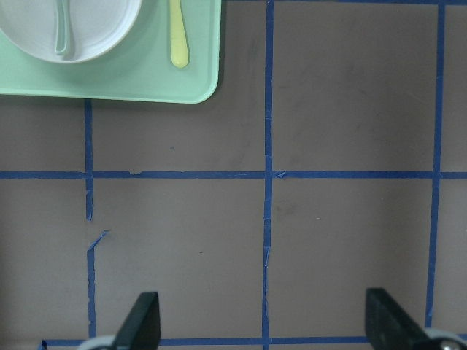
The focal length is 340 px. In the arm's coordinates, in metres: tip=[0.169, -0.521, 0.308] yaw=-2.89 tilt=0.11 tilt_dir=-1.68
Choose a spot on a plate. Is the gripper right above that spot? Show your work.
Plate: at (101, 22)
Spot straight below the gripper: (237, 217)
Error right in the image ≈ -0.175 m
Error up in the image ≈ 0.263 m
Image right, in the arm's axes = (cos(yaw), sin(yaw)) = (cos(-2.89), sin(-2.89)) = (-0.969, -0.249)
Image up, in the arm's axes = (-sin(yaw), cos(yaw)) = (0.249, -0.969)
Move = error right × image right + error up × image up = -0.175 × (-0.969, -0.249) + 0.263 × (0.249, -0.969) = (0.235, -0.211) m
New position = tip + move = (0.169, -0.521) + (0.235, -0.211) = (0.404, -0.732) m
Distance to move = √(0.235² + (-0.211)²) = 0.316 m
Lined up (within 0.02 m)? 0.316 ≥ 0.02, so no
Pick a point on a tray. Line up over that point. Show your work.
Tray: at (136, 72)
Spot straight below the gripper: (237, 217)
Error right in the image ≈ -0.131 m
Error up in the image ≈ 0.198 m
Image right, in the arm's axes = (cos(yaw), sin(yaw)) = (cos(-2.89), sin(-2.89)) = (-0.969, -0.249)
Image up, in the arm's axes = (-sin(yaw), cos(yaw)) = (0.249, -0.969)
Move = error right × image right + error up × image up = -0.131 × (-0.969, -0.249) + 0.198 × (0.249, -0.969) = (0.176, -0.159) m
New position = tip + move = (0.169, -0.521) + (0.176, -0.159) = (0.345, -0.680) m
Distance to move = √(0.176² + (-0.159)²) = 0.237 m
Lined up before moving (within 0.02 m)? 0.237 ≥ 0.02, so no
